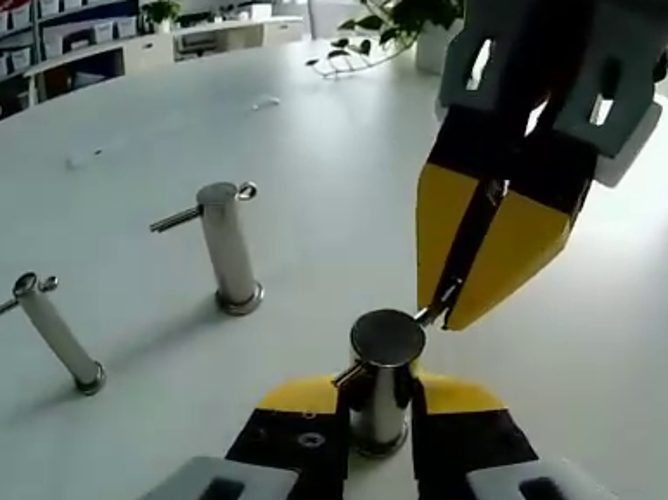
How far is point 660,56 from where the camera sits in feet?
0.221

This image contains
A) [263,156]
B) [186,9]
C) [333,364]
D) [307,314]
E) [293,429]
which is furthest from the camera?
[186,9]

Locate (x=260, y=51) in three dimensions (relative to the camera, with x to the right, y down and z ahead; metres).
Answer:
(-0.228, -0.571, 0.945)

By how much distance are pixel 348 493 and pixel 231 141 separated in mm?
344

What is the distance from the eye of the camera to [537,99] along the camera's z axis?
0.344 ft

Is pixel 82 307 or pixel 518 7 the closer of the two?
pixel 518 7

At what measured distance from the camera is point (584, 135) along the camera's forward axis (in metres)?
0.085

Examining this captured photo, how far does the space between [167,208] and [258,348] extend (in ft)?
0.510

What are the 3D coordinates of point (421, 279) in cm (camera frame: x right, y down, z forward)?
(2.7, 0.9, 11.3)

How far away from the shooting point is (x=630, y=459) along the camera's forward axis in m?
0.102

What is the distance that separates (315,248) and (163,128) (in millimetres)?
314

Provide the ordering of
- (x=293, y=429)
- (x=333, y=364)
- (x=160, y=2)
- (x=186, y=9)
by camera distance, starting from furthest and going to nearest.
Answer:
(x=186, y=9), (x=160, y=2), (x=333, y=364), (x=293, y=429)

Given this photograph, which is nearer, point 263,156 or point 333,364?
point 333,364

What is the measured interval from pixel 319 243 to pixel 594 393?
7.11 inches

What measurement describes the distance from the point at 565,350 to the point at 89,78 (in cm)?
483.2

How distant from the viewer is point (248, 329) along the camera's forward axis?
0.579 feet

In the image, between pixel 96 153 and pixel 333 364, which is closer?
pixel 333 364

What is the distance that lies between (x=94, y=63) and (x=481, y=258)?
4805 mm

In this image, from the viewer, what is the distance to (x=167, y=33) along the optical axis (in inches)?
86.71

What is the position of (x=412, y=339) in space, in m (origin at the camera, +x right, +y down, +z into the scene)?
(0.021, 0.025, 0.097)

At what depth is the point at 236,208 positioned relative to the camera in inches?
6.06

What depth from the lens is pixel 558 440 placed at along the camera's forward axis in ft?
0.393

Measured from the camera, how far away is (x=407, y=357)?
9.3 cm
